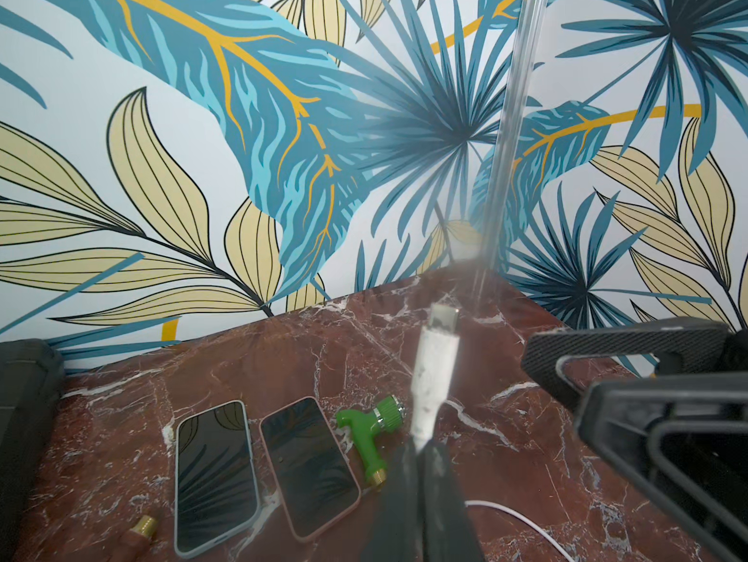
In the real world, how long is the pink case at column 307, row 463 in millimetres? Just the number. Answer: 144
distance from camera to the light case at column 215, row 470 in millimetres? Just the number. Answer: 357
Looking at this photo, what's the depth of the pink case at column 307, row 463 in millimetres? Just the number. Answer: 373
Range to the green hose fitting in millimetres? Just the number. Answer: 399
